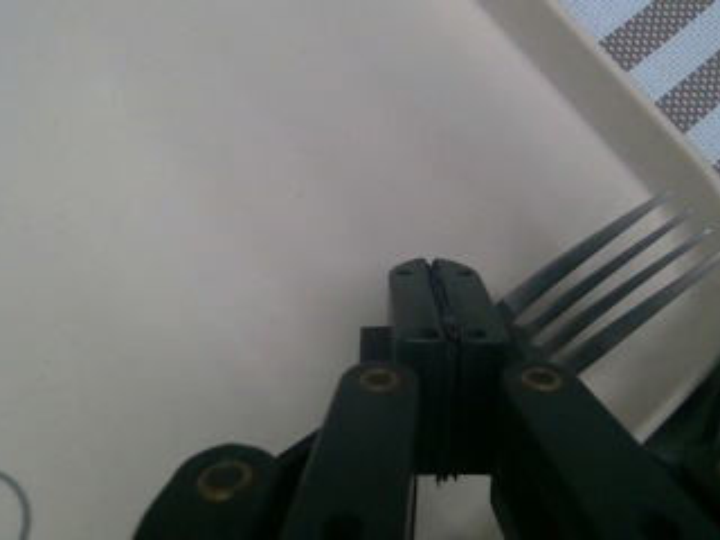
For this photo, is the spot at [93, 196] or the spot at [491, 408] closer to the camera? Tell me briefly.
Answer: The spot at [491, 408].
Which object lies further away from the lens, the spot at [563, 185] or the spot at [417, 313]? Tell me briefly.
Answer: The spot at [563, 185], by depth.
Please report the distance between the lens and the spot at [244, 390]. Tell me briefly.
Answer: The camera is 0.110 metres from the spot at [244, 390].
